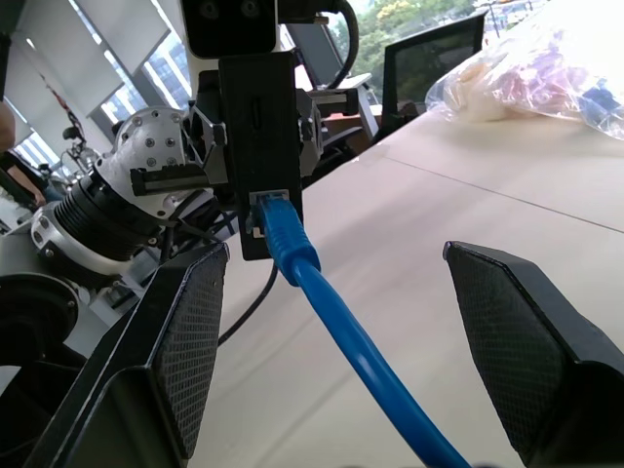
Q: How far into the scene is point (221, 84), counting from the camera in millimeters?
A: Relative to the camera, point (221, 84) sits at a depth of 127 mm.
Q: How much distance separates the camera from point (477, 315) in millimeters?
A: The distance from the camera to point (477, 315) is 85 mm.
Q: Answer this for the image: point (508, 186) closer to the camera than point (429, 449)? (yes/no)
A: No
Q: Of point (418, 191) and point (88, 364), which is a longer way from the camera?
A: Comparing how far point (418, 191) and point (88, 364) are from the camera, the farther is point (418, 191).
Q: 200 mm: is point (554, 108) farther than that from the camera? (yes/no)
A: Yes
